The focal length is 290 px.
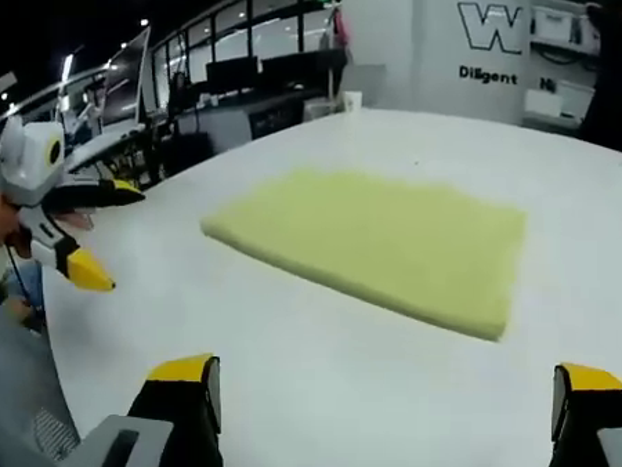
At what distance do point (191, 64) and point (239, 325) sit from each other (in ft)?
19.985

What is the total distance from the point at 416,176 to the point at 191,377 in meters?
0.425

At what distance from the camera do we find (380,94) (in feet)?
6.838

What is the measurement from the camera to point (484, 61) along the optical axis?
186.0 centimetres

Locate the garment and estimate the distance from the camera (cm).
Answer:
(376,242), 28.5 cm

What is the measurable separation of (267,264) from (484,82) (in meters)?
2.606

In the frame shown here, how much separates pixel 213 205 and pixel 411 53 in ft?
7.782

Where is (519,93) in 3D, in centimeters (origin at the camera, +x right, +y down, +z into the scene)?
(167.9, -122.0, 179.6)

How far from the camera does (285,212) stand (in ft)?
1.194

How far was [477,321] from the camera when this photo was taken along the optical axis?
0.178 m

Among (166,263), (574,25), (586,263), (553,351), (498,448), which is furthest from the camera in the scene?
(574,25)

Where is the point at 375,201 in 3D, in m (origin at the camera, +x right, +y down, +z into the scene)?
(0.081, -0.042, 0.365)

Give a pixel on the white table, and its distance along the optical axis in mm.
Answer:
(376, 423), 140 mm

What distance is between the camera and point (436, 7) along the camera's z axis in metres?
1.852

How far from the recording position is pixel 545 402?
4.49 inches

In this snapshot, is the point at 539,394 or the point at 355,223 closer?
the point at 539,394

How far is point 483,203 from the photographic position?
328 millimetres

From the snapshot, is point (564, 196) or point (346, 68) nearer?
point (564, 196)

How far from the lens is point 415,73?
2198mm
